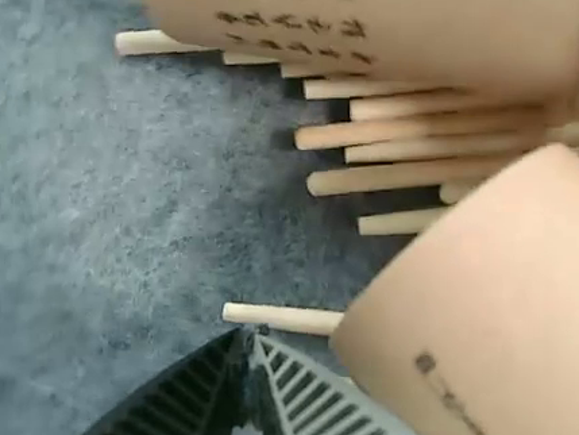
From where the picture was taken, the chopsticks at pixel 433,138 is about 5.8 in away.
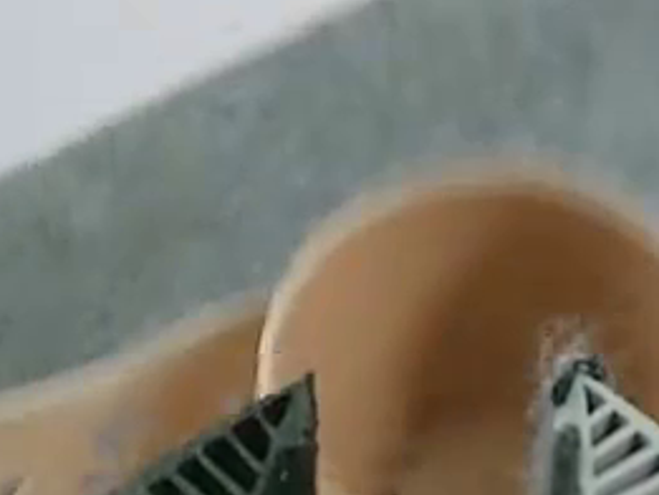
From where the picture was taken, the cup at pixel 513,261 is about 8.7 in away.
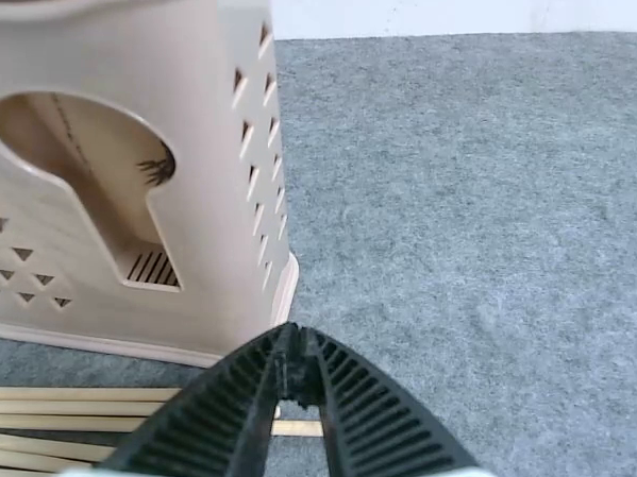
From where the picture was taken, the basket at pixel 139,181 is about 5.5 in away.
